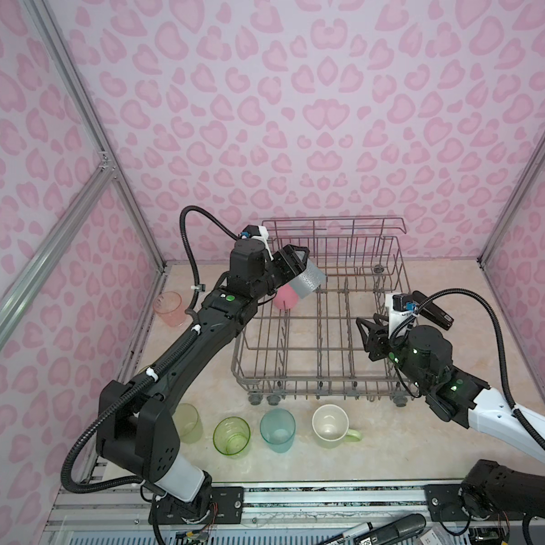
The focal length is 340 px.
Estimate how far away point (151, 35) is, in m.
0.753
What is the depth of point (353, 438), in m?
0.766
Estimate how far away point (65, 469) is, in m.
0.378
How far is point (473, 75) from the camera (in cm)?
82.0
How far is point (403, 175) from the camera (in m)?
1.020
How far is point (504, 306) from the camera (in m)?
1.154
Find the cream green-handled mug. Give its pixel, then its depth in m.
(330, 428), 0.844 m
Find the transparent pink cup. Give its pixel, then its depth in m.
(176, 313), 1.030 m
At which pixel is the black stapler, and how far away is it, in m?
(438, 313), 1.037 m
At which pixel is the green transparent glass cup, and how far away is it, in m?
(231, 436), 0.842 m
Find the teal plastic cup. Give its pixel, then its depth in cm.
(278, 428), 85.3 cm
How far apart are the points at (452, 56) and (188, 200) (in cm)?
80.5
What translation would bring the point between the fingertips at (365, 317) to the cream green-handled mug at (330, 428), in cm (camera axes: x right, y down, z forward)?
-7.3, 28.2, 7.0
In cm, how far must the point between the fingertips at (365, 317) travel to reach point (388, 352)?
11.9
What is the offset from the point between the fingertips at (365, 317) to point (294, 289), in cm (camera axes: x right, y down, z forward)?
-16.2, -6.4, 1.4
